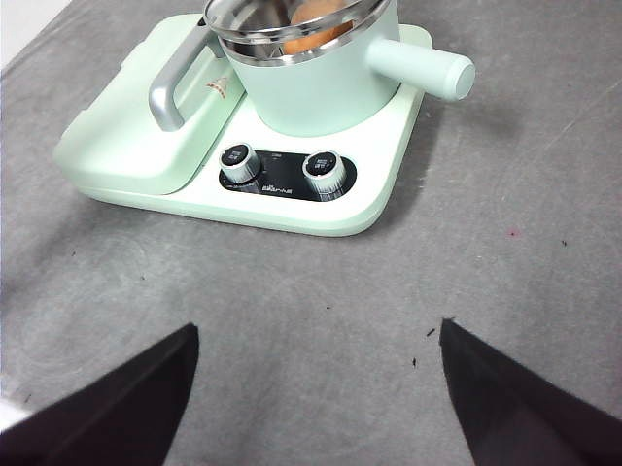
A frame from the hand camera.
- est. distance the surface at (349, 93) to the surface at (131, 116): 23.1 centimetres
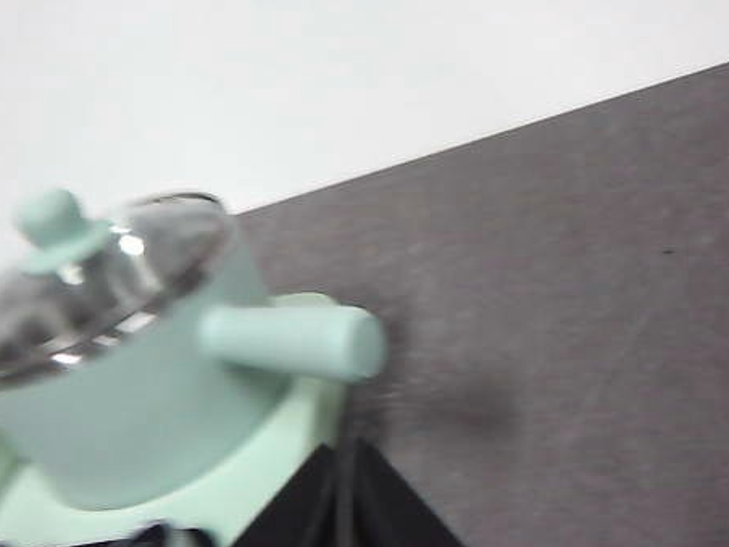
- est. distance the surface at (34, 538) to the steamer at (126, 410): 9.3 centimetres
